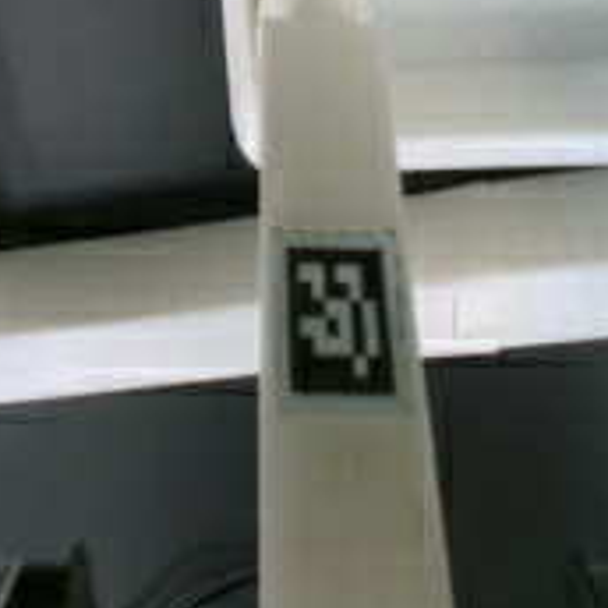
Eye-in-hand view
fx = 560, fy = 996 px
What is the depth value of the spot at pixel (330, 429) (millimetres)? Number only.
103

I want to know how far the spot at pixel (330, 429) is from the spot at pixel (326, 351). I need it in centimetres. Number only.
1.0

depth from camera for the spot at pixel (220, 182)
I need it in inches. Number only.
8.5

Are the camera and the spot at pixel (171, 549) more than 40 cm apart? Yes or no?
No

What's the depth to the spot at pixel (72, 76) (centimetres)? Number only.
20.0

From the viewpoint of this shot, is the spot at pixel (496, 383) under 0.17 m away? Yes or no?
No

